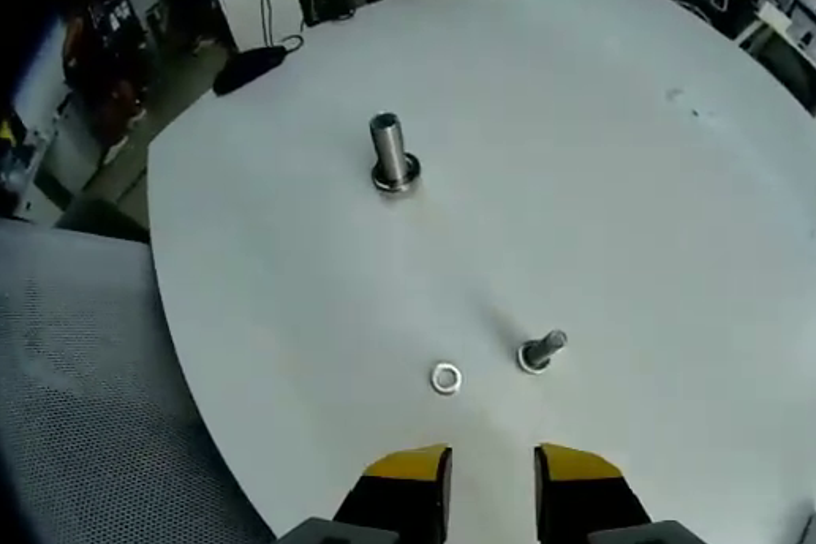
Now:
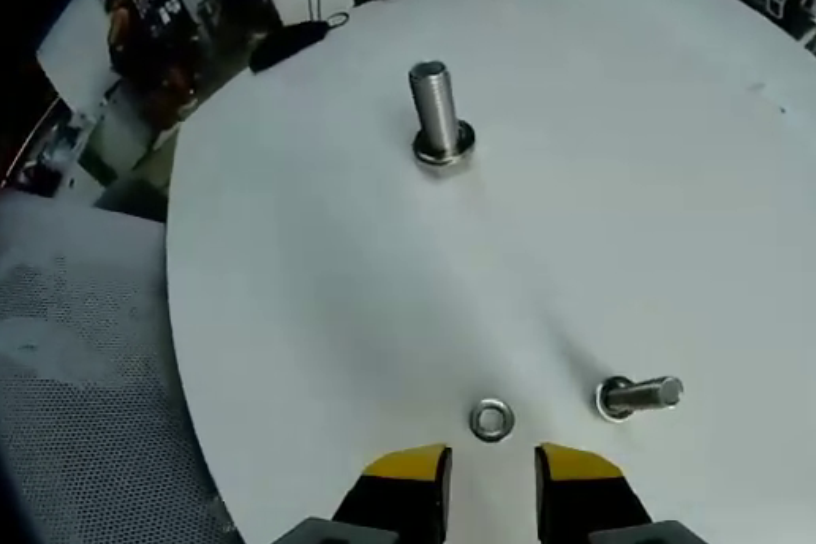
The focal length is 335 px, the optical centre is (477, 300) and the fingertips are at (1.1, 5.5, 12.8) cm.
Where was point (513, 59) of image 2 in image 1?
[450, 87]
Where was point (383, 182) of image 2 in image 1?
[343, 205]
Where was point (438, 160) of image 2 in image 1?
[392, 188]
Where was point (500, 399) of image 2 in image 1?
[451, 363]
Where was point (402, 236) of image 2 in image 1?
[367, 248]
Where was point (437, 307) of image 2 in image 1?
[398, 301]
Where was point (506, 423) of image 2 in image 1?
[457, 380]
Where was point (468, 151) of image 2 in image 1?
[416, 178]
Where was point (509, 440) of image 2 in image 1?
[460, 394]
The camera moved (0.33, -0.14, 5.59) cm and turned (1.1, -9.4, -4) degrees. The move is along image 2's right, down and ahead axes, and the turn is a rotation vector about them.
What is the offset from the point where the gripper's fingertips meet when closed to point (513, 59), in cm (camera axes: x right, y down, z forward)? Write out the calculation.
Match in image 1: (450, 87)
Lens distortion: too large to triangulate
Depth by eye: about 21.6 cm
Right of the camera: about 2.8 cm
Down from the camera: about -19.3 cm
Offset = (right, down, depth) - fingertips = (2.8, -19.3, 21.6) - (1.1, 5.5, 12.8) = (1.7, -24.8, 8.8) cm
Between the fingers? no
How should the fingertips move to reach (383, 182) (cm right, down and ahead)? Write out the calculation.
Match in image 1: (343, 205)
Lens distortion: too large to triangulate
Depth by eye: about 17.9 cm
Right of the camera: about -5.4 cm
Down from the camera: about -6.8 cm
Offset = (right, down, depth) - fingertips = (-5.4, -6.8, 17.9) - (1.1, 5.5, 12.8) = (-6.5, -12.3, 5.1) cm
Between the fingers? no
